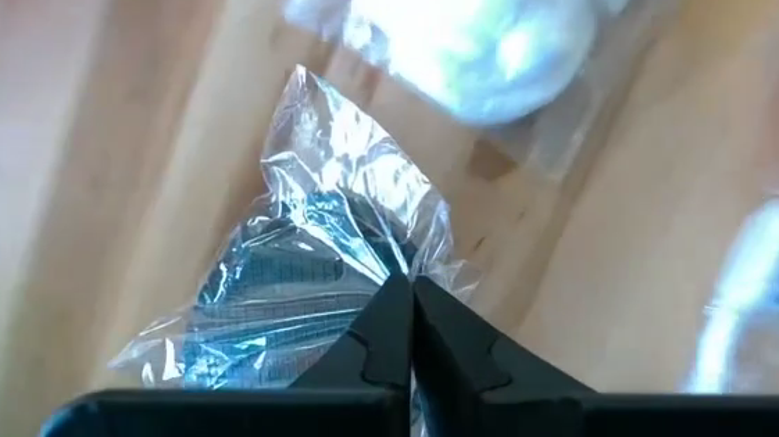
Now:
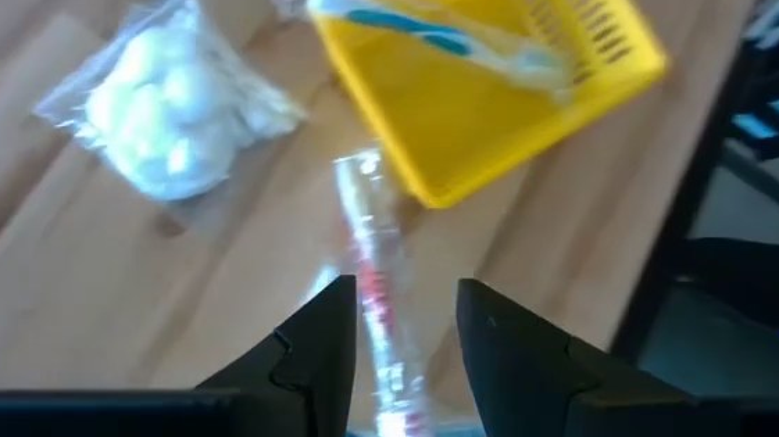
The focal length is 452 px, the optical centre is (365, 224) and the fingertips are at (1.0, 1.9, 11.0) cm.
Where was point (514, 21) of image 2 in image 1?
out of view
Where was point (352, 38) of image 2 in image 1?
out of view
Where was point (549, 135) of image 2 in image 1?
out of view
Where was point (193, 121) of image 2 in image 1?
out of view
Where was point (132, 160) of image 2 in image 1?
[445, 67]
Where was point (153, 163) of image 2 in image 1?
[475, 66]
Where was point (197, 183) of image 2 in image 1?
[543, 89]
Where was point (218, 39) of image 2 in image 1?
out of view
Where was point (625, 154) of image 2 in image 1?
out of view
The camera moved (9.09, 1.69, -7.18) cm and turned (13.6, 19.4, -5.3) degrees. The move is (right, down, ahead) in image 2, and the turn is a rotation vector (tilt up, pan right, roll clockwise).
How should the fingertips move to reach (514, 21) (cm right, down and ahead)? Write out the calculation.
Match in image 1: out of view, so can't triangulate
Estimated depth: about 27.3 cm
Right of the camera: about 9.1 cm
Down from the camera: about -12.4 cm
Offset = (right, down, depth) - fingertips = (9.1, -12.4, 27.3) - (1.0, 1.9, 11.0) = (8.1, -14.3, 16.3) cm
Is that point where the fingertips would close? no
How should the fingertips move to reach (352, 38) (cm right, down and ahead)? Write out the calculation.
Match in image 1: out of view, so can't triangulate
Estimated depth: about 24.9 cm
Right of the camera = (x - centre x) * depth / focal length = (352 - 365) * 24.9 / 452 = -0.7 cm
Down from the camera = (y - centre y) * depth / focal length = (38 - 224) * 24.9 / 452 = -10.2 cm
Offset = (right, down, depth) - fingertips = (-0.7, -10.2, 24.9) - (1.0, 1.9, 11.0) = (-1.7, -12.1, 13.9) cm
Is that point where the fingertips would close? no
